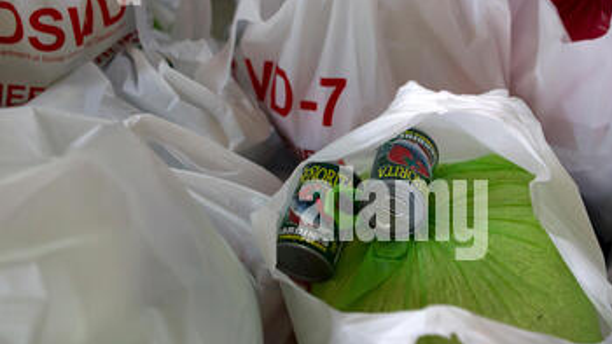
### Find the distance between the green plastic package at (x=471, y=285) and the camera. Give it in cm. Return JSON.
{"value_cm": 78.7}

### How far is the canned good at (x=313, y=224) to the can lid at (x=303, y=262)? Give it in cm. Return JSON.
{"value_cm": 3.3}

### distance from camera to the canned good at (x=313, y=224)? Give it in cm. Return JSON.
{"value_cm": 79.7}

